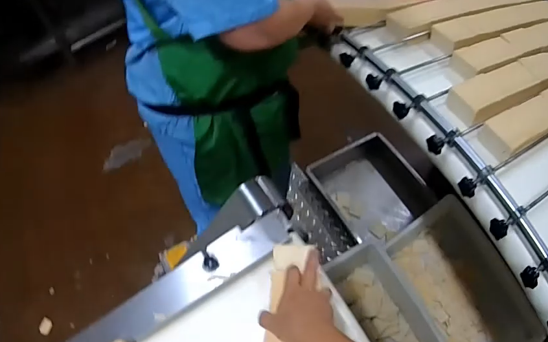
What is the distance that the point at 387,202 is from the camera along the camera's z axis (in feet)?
5.791

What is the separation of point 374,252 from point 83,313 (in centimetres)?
139.8

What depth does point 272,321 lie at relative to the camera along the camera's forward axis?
1.759 ft

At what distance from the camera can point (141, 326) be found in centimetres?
64.1

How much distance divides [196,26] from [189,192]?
0.497 meters

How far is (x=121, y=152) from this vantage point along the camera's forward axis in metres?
2.319

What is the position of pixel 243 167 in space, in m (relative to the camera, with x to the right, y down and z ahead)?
(-0.071, -0.008, 0.921)

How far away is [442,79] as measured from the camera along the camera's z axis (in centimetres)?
80.4

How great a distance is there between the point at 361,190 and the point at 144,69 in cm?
127.1

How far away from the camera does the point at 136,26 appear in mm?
713

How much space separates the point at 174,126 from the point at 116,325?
428mm

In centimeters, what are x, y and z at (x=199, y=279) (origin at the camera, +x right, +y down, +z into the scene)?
(-12.9, 18.9, 66.9)

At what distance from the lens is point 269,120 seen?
2.962 feet

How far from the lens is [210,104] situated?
30.64 inches

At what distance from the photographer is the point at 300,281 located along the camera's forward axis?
1.844 feet

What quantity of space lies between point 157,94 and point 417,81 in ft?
1.765

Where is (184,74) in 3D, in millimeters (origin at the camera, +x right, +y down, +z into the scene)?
(-161, -187, 731)
